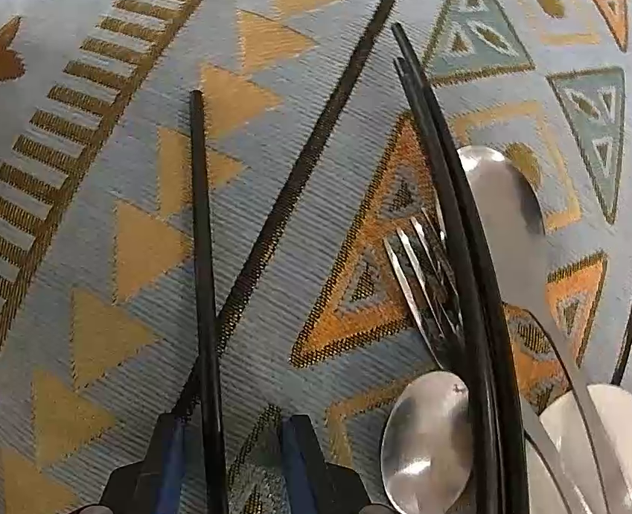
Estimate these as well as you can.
<question>Find the distance between point (229, 482) and the camera. Give it in inches. Reply in plain English.</question>
<answer>The camera is 4.5 inches from point (229, 482).</answer>
<question>Let me know whether point (213, 180) is farther from the camera than 9.1 inches. Yes or no?</question>
<answer>no</answer>
<question>Give the depth of point (356, 64) relative to the camera. Give it in inches. Reply in plain English.</question>
<answer>Approximately 5.8 inches.</answer>
<question>What's the distance from my viewpoint to point (205, 386), in inches? Reply in plain English.</question>
<answer>It's 4.7 inches away.</answer>
<question>Please estimate how far point (229, 482) lies from point (470, 452). Give it in inches. Reply in plain English.</question>
<answer>About 2.8 inches apart.</answer>
